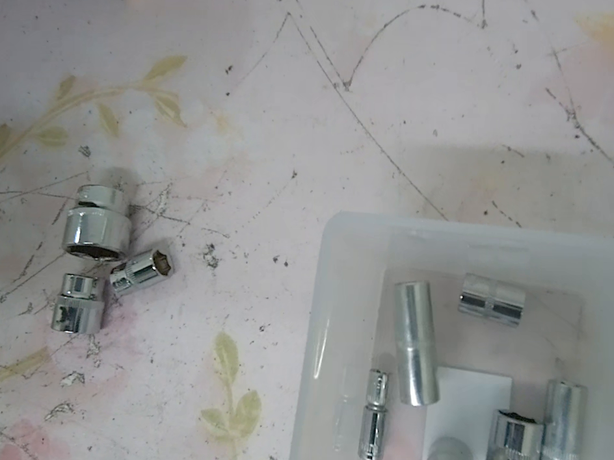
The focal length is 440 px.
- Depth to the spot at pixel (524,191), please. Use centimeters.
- That's 19.5 centimeters.
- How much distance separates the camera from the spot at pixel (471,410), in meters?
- Roughly 0.186 meters from the viewpoint.
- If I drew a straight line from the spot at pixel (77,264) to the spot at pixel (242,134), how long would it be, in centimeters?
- About 12.7 centimeters, straight-line.
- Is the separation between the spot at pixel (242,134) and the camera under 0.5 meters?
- Yes.
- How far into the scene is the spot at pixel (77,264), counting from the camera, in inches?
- That's 11.0 inches.
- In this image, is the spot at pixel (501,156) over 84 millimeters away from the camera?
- Yes.
